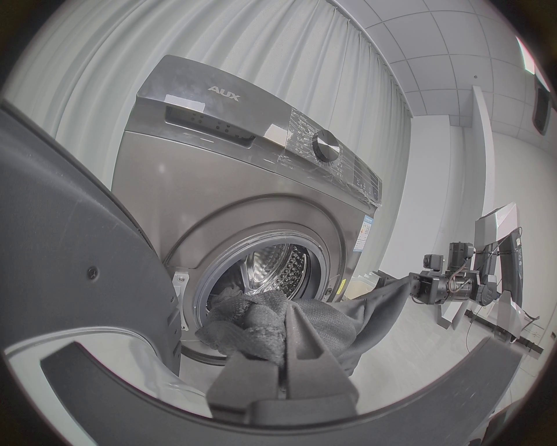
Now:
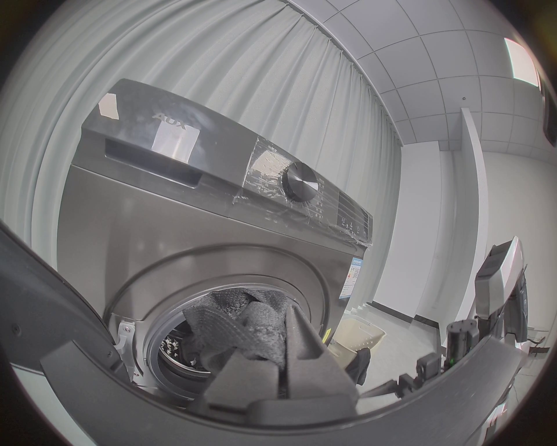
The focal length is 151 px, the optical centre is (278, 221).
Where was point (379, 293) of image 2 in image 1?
[385, 262]
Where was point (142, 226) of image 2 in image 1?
[205, 180]
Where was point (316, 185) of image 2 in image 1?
[338, 148]
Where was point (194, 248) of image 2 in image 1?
[247, 197]
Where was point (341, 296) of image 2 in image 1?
[355, 249]
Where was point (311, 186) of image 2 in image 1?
[334, 150]
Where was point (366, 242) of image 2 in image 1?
[376, 203]
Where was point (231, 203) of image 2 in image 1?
[276, 161]
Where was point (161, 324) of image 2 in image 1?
[214, 268]
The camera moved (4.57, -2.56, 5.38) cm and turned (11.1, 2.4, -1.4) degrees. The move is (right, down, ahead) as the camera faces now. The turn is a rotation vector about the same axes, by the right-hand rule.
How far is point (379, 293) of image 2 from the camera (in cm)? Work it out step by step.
In image 1: (385, 262)
Lens distortion: too large to triangulate
Depth ≈ 191.8 cm
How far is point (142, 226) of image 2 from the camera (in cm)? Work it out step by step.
In image 1: (205, 180)
Lens distortion: too large to triangulate
Depth ≈ 13.0 cm
